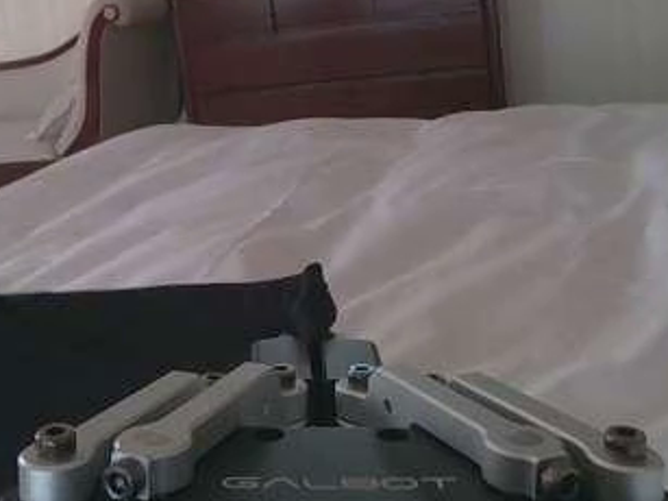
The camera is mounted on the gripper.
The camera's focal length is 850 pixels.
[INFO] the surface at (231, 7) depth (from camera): 293 cm.
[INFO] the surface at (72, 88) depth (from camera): 309 cm.
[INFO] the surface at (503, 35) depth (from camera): 323 cm.
